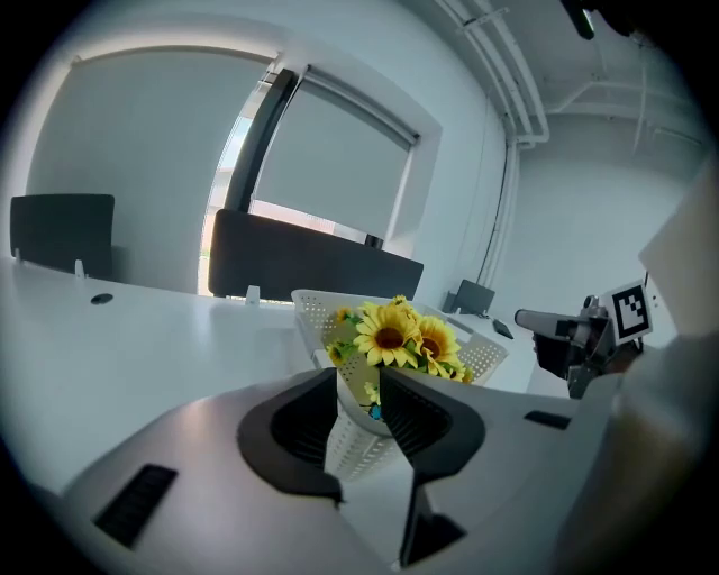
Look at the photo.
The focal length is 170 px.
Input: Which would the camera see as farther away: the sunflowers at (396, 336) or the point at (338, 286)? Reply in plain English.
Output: Between the sunflowers at (396, 336) and the point at (338, 286), the greater distance from the camera belongs to the point at (338, 286).
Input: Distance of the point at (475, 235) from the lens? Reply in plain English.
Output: The estimated depth of the point at (475, 235) from the camera is 113.2 centimeters.
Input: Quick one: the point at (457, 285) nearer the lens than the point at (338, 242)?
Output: Nope.
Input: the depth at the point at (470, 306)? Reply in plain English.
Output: The point at (470, 306) has a depth from the camera of 114.6 centimeters.
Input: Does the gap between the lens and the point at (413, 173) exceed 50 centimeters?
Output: Yep.
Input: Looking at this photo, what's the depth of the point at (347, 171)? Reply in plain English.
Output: The point at (347, 171) appears at a camera distance of 70.8 centimeters.
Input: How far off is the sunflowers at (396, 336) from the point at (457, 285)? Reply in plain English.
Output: The distance separating the point at (457, 285) and the sunflowers at (396, 336) is roughly 122.5 centimeters.
